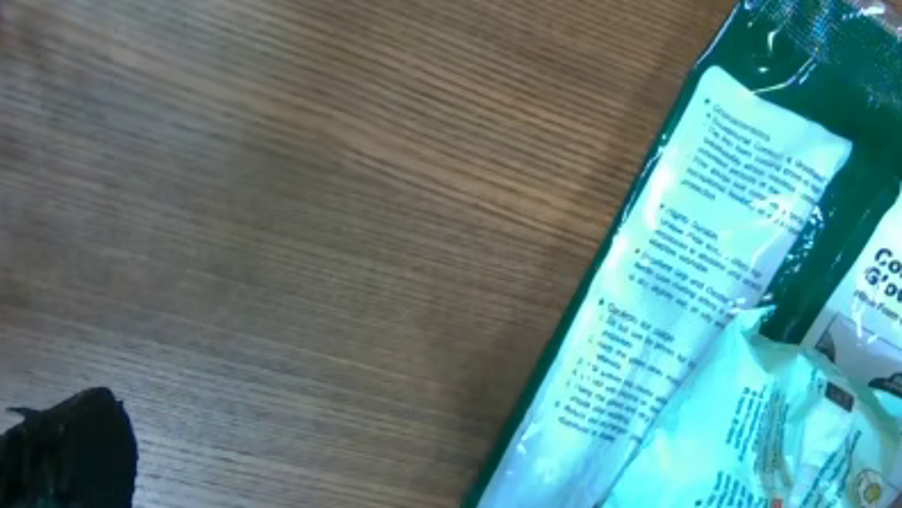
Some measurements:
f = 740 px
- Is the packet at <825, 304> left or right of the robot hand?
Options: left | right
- right
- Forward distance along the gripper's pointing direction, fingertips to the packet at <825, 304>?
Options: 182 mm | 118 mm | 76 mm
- 118 mm
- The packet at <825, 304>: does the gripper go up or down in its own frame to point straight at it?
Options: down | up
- down
